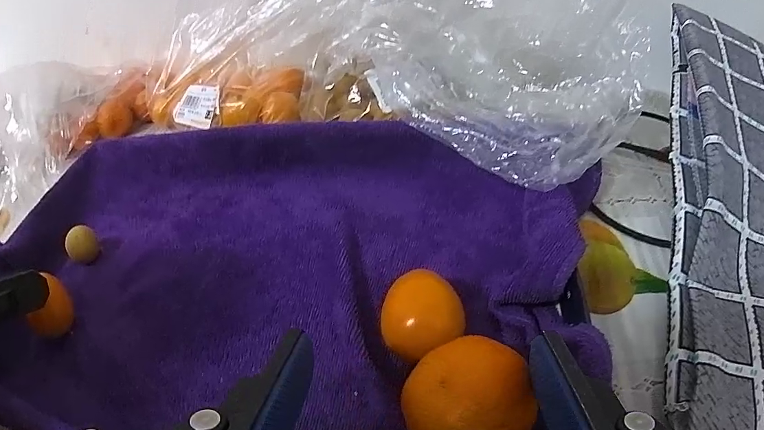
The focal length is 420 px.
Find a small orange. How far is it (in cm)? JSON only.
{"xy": [422, 318], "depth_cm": 14.5}
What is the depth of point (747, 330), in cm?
13.7
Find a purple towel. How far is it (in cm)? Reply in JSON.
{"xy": [240, 237], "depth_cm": 21.7}
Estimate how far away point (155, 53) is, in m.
0.377
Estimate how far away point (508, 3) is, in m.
0.224
